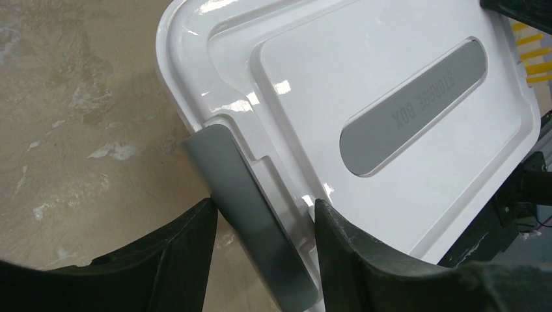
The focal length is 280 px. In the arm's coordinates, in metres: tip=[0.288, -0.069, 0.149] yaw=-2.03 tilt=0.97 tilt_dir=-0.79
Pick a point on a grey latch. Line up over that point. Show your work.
Grey latch: at (250, 214)
Going straight down, the gripper lands at: (265, 203)
Error right in the picture ≈ -0.014 m
Error up in the picture ≈ -0.003 m
Picture right, in the arm's axes = (cos(yaw), sin(yaw)) = (cos(-2.03), sin(-2.03)) = (-0.443, -0.896)
Picture up, in the arm's axes = (-sin(yaw), cos(yaw)) = (0.896, -0.443)
Move = error right × picture right + error up × picture up = -0.014 × (-0.443, -0.896) + (-0.003) × (0.896, -0.443) = (0.004, 0.014) m
New position = tip + move = (0.288, -0.069) + (0.004, 0.014) = (0.292, -0.055) m
Length of the move = √(0.004² + 0.014²) = 0.015 m
Lined up already (within 0.02 m)? 0.015 < 0.02, so yes
